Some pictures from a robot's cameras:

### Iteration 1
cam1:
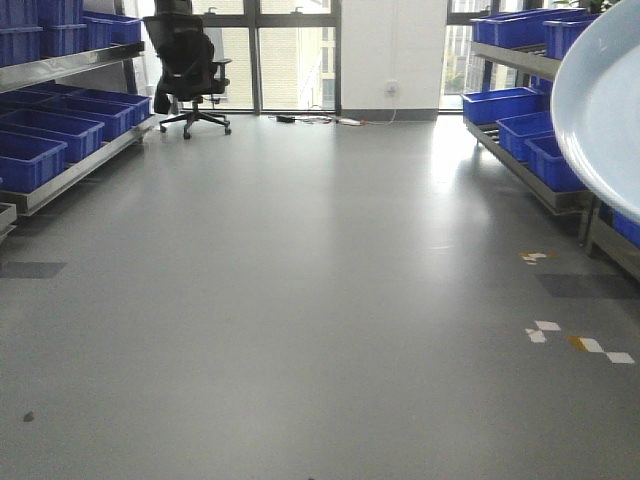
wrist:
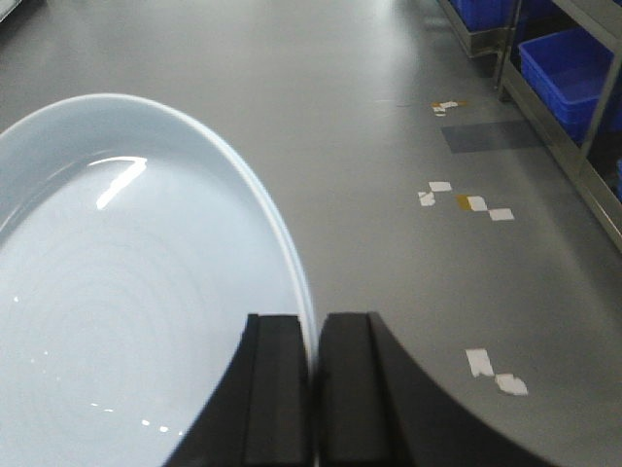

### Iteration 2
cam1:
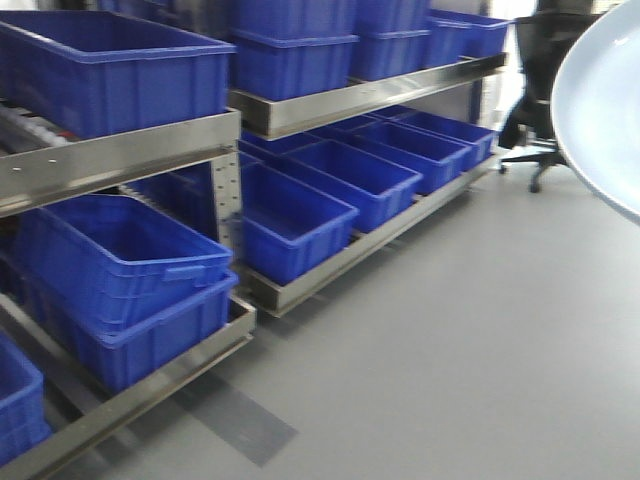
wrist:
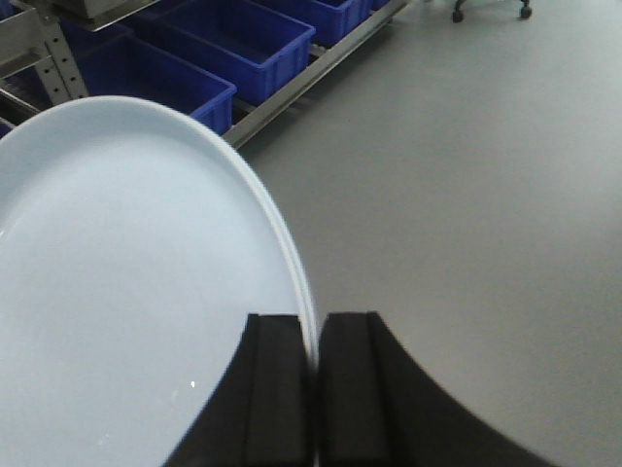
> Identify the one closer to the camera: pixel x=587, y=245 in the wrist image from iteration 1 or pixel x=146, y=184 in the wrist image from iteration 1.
Pixel x=146, y=184 in the wrist image from iteration 1.
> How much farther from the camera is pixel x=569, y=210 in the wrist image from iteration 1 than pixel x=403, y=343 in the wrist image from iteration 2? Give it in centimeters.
24.0 centimetres.
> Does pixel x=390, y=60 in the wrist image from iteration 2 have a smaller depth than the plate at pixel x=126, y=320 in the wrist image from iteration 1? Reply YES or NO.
NO.
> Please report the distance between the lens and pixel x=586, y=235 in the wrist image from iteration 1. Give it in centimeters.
145.4 centimetres.
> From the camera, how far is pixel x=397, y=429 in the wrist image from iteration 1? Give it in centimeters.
7.7 centimetres.
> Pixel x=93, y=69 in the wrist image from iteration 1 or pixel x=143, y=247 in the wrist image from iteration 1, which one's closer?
Pixel x=143, y=247 in the wrist image from iteration 1.
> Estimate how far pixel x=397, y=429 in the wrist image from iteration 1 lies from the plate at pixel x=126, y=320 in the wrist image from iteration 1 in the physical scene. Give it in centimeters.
12.7 centimetres.
